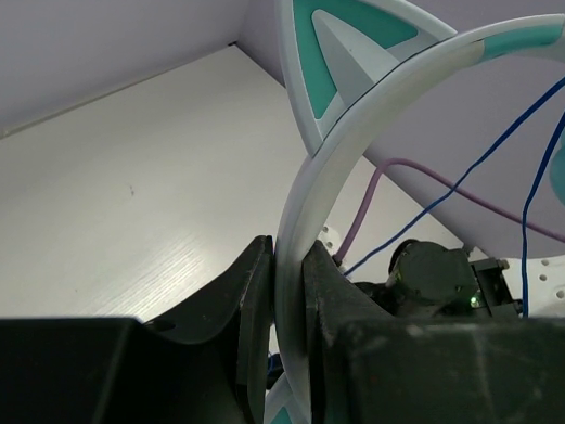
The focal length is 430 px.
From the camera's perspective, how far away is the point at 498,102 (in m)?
0.710

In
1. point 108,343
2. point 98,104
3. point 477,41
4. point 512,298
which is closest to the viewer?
point 108,343

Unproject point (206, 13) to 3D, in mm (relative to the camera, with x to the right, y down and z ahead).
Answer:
(-153, -400, 849)

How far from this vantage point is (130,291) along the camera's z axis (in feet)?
2.023

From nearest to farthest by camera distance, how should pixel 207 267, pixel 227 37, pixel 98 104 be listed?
pixel 207 267 → pixel 98 104 → pixel 227 37

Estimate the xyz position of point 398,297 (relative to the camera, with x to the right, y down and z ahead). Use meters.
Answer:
(0.100, 0.073, 0.362)

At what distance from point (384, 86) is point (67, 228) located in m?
0.623

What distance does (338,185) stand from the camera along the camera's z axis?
125 mm

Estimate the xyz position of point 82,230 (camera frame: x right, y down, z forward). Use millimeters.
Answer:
(-294, 27, 641)

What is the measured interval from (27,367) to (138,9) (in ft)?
2.603

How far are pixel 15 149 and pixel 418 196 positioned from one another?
75.2cm

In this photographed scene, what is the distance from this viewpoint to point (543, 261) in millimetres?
433

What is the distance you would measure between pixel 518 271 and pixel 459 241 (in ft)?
1.612

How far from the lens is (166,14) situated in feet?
2.510

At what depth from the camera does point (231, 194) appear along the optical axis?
76.7cm

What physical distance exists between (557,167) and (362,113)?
78 millimetres

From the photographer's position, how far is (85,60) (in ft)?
2.312

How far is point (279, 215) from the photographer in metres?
0.780

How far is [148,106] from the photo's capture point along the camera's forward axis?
0.811 m

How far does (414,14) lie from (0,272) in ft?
2.053

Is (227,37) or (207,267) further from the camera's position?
(227,37)

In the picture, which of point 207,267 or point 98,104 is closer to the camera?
point 207,267

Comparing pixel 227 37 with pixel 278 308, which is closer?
pixel 278 308
